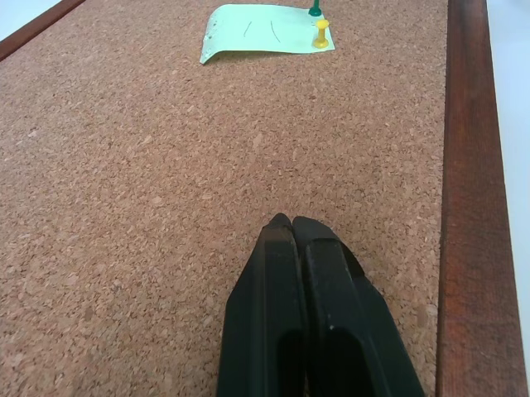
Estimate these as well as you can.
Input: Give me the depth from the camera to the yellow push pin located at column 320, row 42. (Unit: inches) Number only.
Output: 6.7
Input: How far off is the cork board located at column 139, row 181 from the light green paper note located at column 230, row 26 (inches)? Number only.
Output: 4.4
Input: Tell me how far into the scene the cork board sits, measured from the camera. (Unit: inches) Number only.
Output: 5.0
